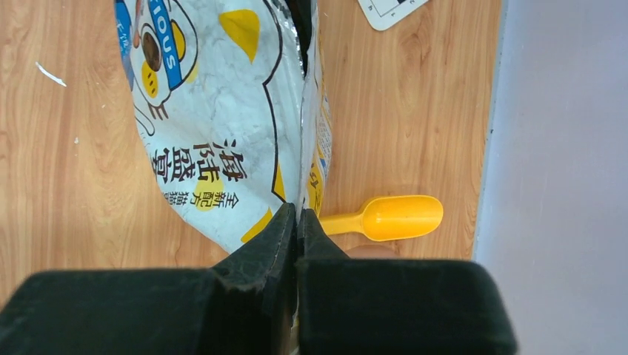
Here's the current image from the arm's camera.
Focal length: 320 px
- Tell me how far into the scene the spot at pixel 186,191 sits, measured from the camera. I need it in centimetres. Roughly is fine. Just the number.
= 20
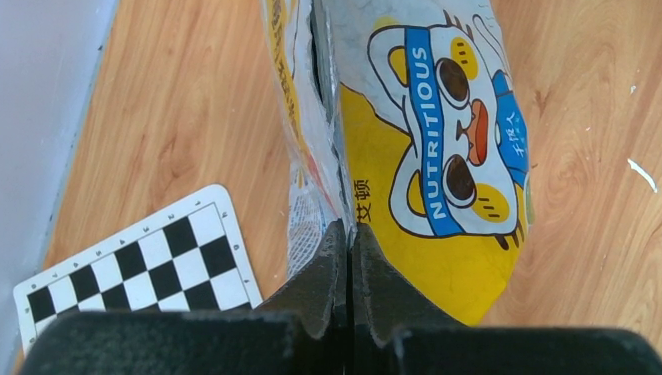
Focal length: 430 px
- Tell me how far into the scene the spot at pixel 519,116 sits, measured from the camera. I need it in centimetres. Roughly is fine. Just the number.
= 25
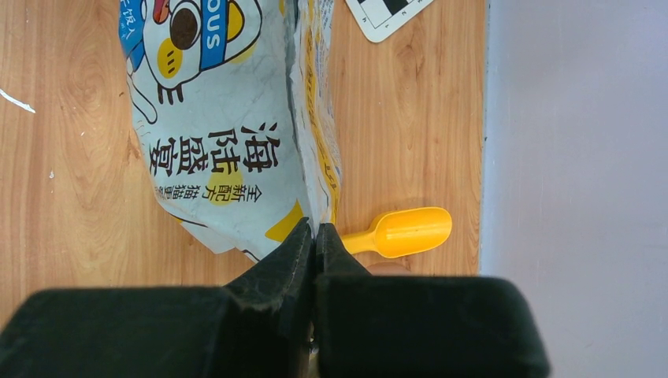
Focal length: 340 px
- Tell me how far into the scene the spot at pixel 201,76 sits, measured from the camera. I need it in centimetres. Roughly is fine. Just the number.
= 19
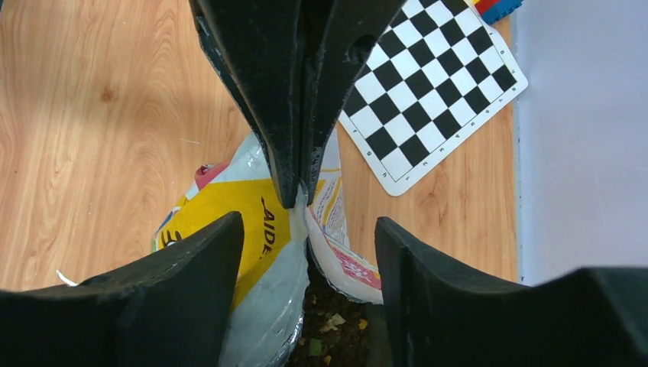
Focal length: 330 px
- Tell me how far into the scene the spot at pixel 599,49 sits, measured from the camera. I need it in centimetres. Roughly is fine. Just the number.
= 45
